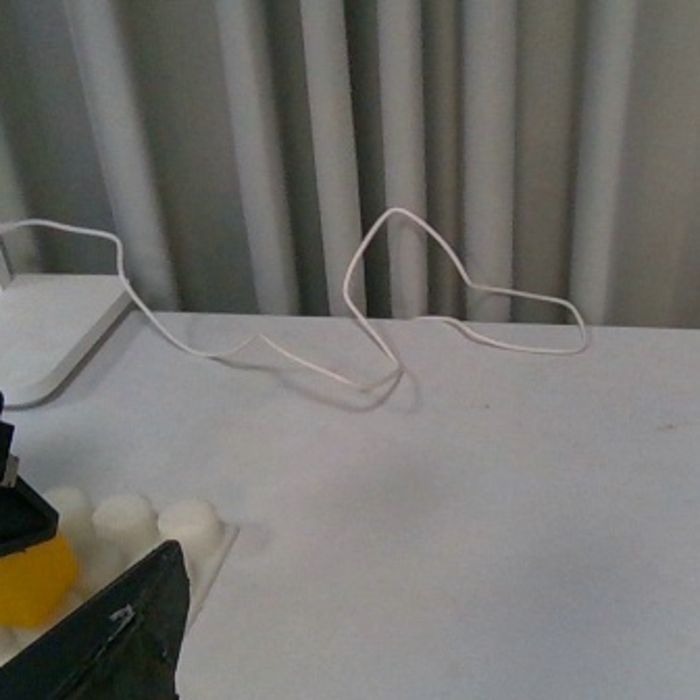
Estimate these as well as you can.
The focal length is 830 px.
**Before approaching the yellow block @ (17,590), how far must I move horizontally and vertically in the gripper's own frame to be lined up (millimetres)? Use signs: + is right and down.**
[-168, 155]

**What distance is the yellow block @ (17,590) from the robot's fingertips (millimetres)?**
275

